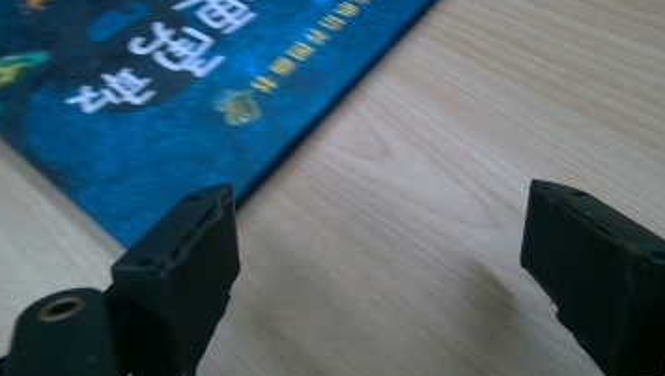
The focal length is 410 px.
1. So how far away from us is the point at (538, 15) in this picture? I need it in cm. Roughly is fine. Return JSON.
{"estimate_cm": 16}
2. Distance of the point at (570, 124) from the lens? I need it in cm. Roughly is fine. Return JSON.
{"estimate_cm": 13}
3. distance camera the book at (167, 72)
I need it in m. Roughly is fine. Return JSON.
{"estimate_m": 0.14}
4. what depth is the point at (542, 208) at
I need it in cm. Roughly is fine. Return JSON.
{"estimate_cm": 8}
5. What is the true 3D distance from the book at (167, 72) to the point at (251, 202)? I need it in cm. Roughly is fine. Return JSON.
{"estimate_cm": 6}
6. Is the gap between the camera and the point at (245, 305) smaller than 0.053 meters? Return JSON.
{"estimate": false}
